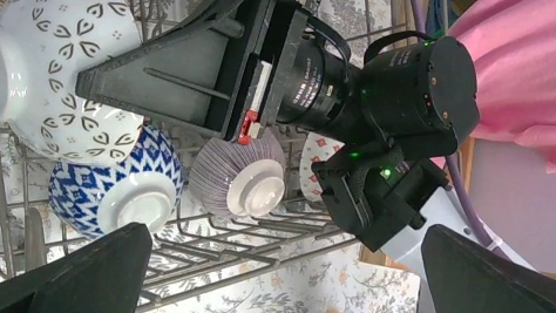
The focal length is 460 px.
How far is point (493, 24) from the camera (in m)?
0.663
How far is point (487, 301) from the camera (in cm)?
10.5
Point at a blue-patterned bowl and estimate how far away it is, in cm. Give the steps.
Position in the image: (96, 199)
Edge pixels: (60, 218), (180, 165)
Span in pixels = sqrt((180 - 60)**2 + (218 - 165)**2) = 131 px
Real span ~ 10.3 cm
Distance = focal length * real span / span in pixels = 460 * 10.3 / 131 = 36.2 cm
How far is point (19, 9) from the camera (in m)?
0.234
